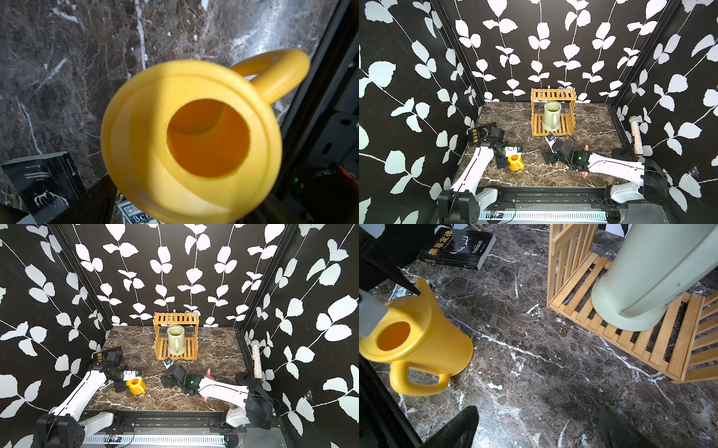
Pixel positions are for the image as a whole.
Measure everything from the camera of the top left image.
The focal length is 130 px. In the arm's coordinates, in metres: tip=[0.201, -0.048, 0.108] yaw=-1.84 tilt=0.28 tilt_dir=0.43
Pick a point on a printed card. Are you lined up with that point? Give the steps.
Printed card: at (135, 215)
Where the gripper would land: (188, 126)
Error right in the image ≈ -0.091 m
Error up in the image ≈ -0.163 m
Image right, in the arm's axes = (cos(yaw), sin(yaw)) = (cos(-1.84), sin(-1.84)) = (-0.266, -0.964)
Image up, in the arm's axes = (-sin(yaw), cos(yaw)) = (0.964, -0.266)
Move = error right × image right + error up × image up = -0.091 × (-0.266, -0.964) + (-0.163) × (0.964, -0.266) = (-0.133, 0.131) m
New position = tip + move = (0.201, -0.048) + (-0.133, 0.131) = (0.068, 0.083) m
Distance to move = √((-0.133)² + 0.131²) = 0.187 m
Lined up (within 0.02 m)? 0.187 ≥ 0.02, so no
